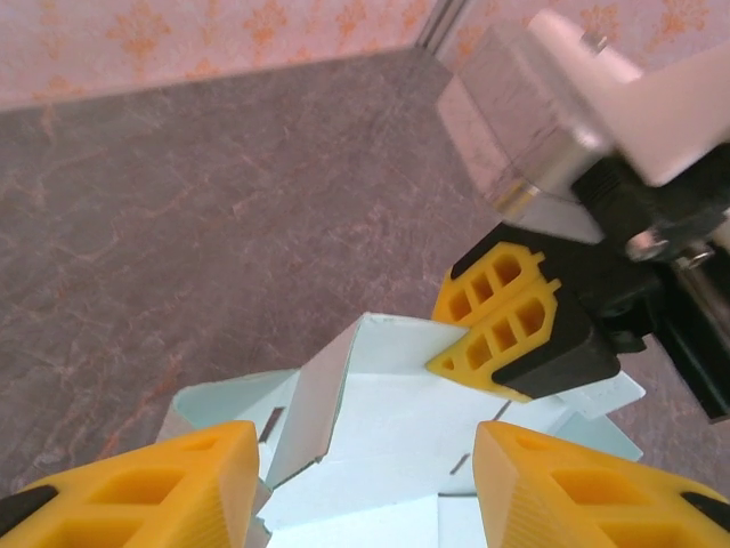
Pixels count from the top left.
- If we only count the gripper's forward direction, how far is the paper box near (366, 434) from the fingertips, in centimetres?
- Close to 7.7 cm.
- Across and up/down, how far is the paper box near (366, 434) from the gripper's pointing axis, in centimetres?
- The gripper should go 0.1 cm right and 7.6 cm down.
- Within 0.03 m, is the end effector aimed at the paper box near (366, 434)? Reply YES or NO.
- NO.
